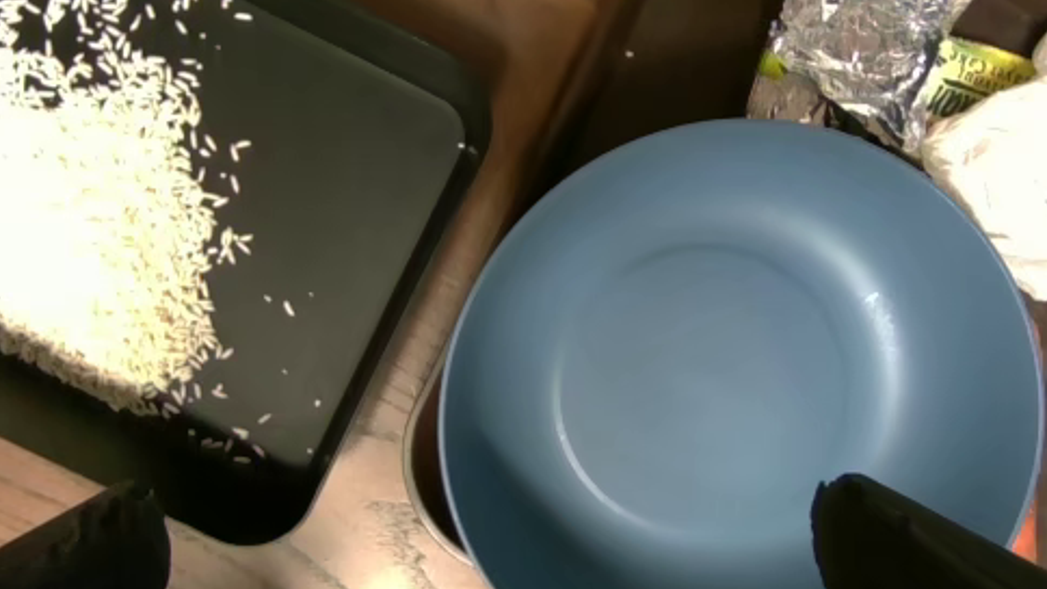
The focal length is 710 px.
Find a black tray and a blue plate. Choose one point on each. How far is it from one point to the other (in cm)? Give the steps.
Black tray: at (358, 105), depth ≈ 27.3 cm
Blue plate: at (747, 332), depth ≈ 27.7 cm
Offset across the image ≈ 17.7 cm
Depth offset = 27.7 − 27.3 = 0.4 cm
Total distance = √(offset across the image² + depth offset²) = √(17.7² + 0.4²) = 17.7 cm
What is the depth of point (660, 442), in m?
0.280
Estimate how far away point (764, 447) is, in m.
0.280
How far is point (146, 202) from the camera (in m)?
0.274
